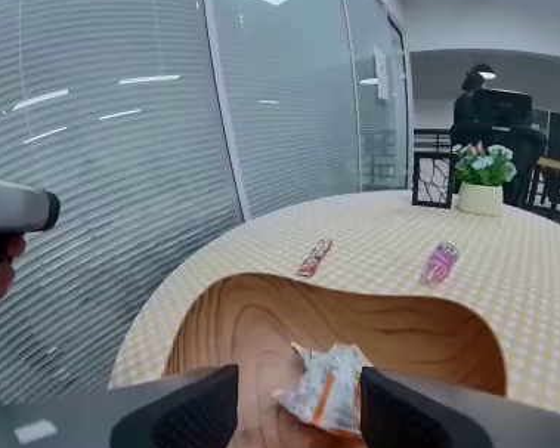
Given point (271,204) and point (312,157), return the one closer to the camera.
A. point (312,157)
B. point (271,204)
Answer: B
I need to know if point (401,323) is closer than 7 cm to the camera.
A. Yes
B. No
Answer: B
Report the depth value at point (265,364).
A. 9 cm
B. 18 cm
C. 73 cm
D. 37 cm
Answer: B
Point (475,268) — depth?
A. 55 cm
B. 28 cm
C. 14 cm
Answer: B
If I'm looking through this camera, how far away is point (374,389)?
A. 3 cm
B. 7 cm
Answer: B
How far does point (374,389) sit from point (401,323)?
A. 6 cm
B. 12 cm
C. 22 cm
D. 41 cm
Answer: B
